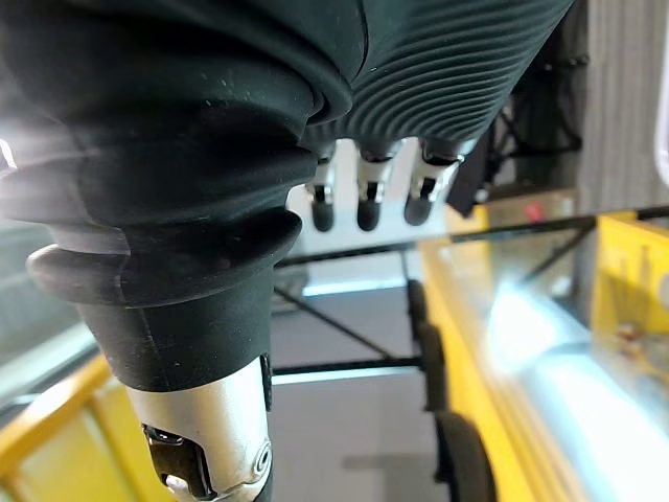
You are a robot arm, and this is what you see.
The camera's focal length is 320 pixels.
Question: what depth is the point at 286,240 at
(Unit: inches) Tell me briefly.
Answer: The distance between the lens and the point at 286,240 is 2.7 in.

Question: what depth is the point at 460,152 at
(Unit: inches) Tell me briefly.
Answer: The distance between the lens and the point at 460,152 is 4.5 in.

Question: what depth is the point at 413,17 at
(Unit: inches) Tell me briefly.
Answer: The distance between the lens and the point at 413,17 is 2.2 in.

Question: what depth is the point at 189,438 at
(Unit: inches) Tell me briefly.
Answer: The distance between the lens and the point at 189,438 is 3.0 in.

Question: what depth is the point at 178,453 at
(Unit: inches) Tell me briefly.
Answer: The distance between the lens and the point at 178,453 is 3.0 in.

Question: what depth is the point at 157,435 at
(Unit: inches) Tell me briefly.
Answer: The distance between the lens and the point at 157,435 is 3.1 in.

